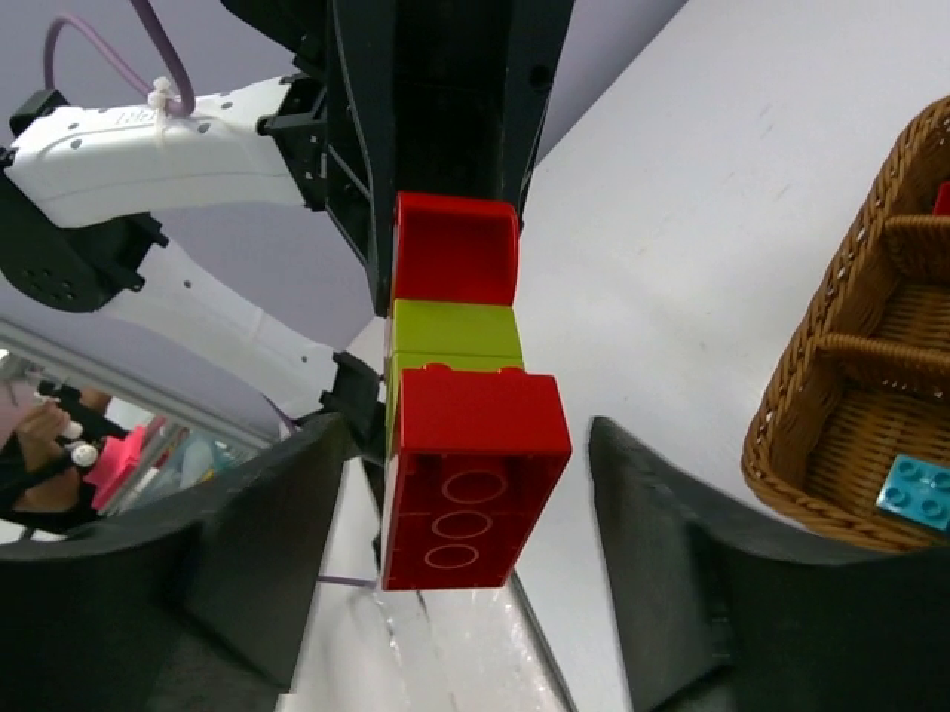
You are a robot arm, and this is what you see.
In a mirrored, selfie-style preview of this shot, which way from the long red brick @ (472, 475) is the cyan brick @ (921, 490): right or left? left
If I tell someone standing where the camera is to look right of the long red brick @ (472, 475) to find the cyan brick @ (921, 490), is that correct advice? yes
